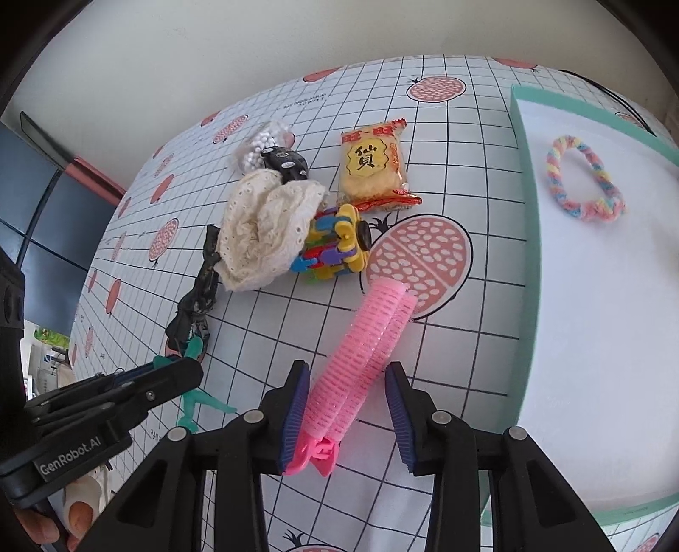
**Question:** Considering only width, is the colourful plastic toy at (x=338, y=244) narrow enough to pass between fingers opened to 70 millimetres? Answer in JSON.
**Answer:** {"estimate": true}

**Question:** To get to the pink hair clip, what vertical direction in the photo does the snack packet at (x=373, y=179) need to move in? Answer in JSON.
**Answer:** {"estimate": "down"}

**Question:** Camera directions only: what left/right, up/down and forward/back move takes the colourful plastic toy at (x=338, y=244) to the pink hair clip at (x=335, y=399)? [millimetres] Count right and down and forward as positive. Answer in JSON.
**Answer:** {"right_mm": -1, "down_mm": 73, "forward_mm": -20}

**Question:** Is the pink hair clip thinner than 10 millimetres across? Answer in JSON.
**Answer:** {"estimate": false}

